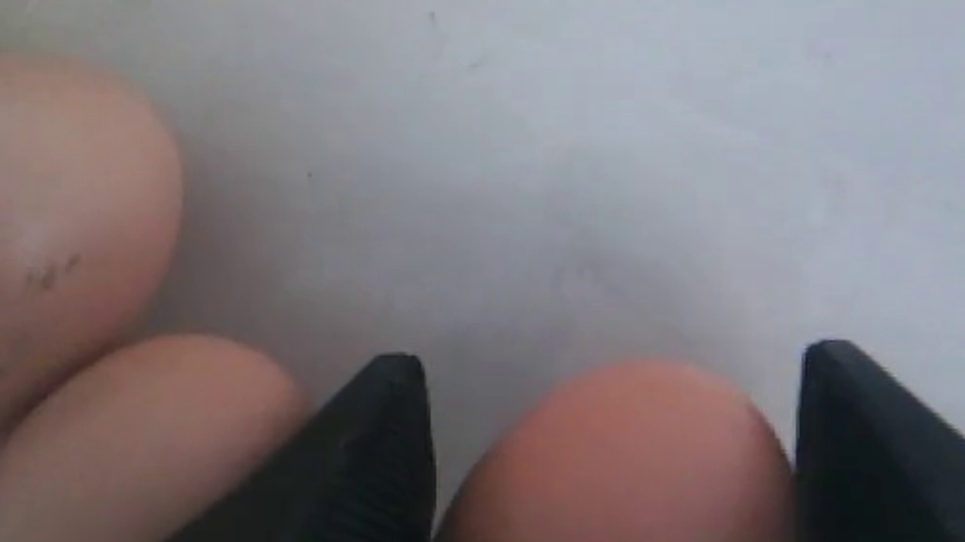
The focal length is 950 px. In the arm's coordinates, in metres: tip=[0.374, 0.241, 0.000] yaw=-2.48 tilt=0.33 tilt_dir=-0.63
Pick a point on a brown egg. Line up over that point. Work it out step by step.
Brown egg: at (627, 523)
Going straight down, the gripper lands at: (612, 419)
Error right in the picture ≈ 0.002 m
Error up in the picture ≈ -0.002 m
Picture right, in the arm's axes = (cos(yaw), sin(yaw)) = (cos(-2.48), sin(-2.48)) = (-0.789, -0.614)
Picture up, in the arm's axes = (-sin(yaw), cos(yaw)) = (0.614, -0.789)
Move = error right × picture right + error up × picture up = 0.002 × (-0.789, -0.614) + (-0.002) × (0.614, -0.789) = (-0.003, 0.000) m
Goal = tip + move = (0.374, 0.241) + (-0.003, 0.000) = (0.371, 0.241) m
Length of the move = √((-0.003)² + 0.000²) = 0.003 m
Lined up before moving (within 0.02 m)? 0.003 < 0.02, so yes
